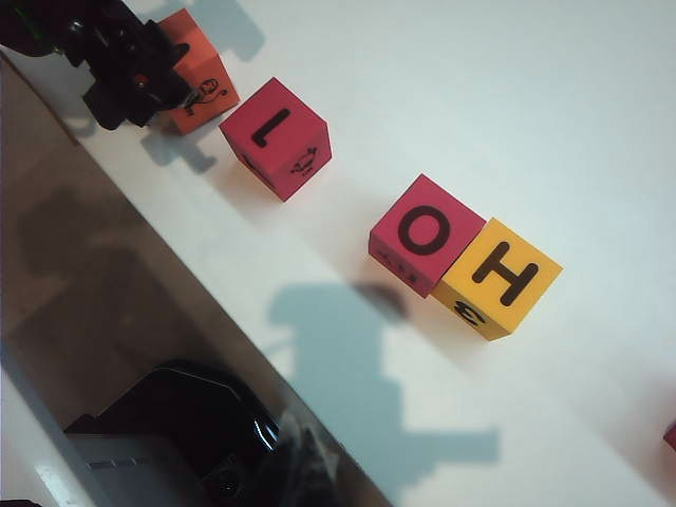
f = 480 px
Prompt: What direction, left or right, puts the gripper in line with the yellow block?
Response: Right.

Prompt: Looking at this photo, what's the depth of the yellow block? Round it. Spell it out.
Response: Twenty-eight centimetres.

